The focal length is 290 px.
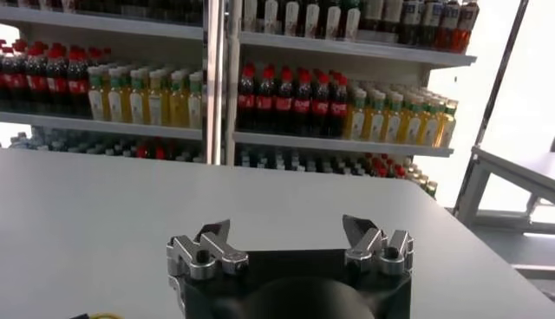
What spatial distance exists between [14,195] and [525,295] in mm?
654

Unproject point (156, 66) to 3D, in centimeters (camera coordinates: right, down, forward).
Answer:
(-52.8, -40.9, 121.4)

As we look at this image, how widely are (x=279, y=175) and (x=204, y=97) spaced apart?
1.711 ft

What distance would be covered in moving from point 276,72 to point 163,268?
3.825ft

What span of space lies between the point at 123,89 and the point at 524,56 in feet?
6.611

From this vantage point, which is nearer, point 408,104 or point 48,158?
point 48,158

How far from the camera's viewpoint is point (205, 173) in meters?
0.528

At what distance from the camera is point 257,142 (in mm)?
1087

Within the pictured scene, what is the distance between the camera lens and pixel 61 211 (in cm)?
37.3

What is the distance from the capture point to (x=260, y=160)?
1.254m

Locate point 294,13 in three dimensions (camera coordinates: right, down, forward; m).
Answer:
(0.047, -0.520, 0.997)

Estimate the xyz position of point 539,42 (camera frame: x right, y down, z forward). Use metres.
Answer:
(1.410, -0.658, 1.558)

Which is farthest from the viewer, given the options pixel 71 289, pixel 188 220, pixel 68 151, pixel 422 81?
pixel 422 81

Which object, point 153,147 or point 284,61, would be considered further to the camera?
point 284,61

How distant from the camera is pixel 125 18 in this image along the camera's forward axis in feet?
3.249

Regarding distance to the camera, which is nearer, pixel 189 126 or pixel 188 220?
pixel 188 220

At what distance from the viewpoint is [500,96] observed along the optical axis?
5.388 ft

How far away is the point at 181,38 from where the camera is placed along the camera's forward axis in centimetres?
128.0

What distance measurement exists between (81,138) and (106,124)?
1.098ft

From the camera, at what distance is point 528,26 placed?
1518 mm

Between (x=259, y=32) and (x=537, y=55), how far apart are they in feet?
5.249

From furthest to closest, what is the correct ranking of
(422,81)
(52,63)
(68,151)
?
(422,81) > (68,151) > (52,63)

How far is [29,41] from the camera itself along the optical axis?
4.218ft
